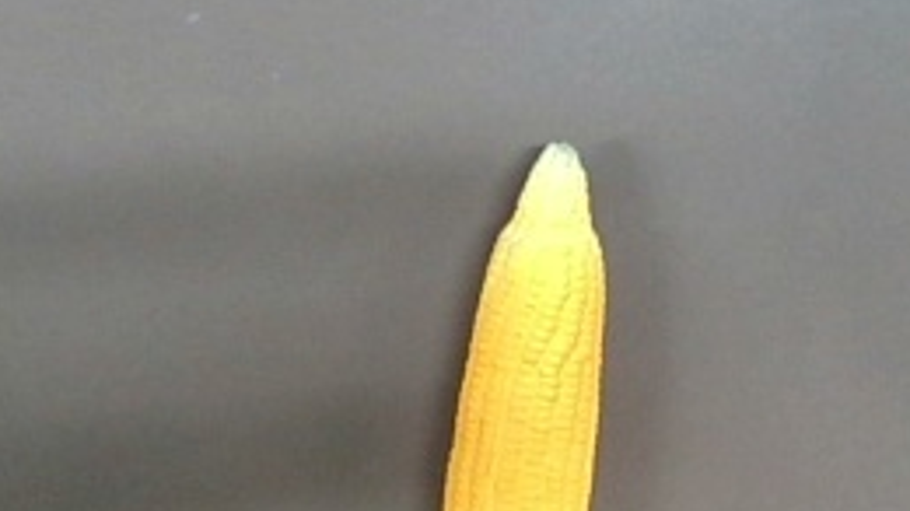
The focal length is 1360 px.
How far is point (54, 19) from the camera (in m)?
0.462
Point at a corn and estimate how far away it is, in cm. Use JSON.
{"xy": [523, 453], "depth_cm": 44.9}
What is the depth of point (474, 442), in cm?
45.5
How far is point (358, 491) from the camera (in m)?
0.493
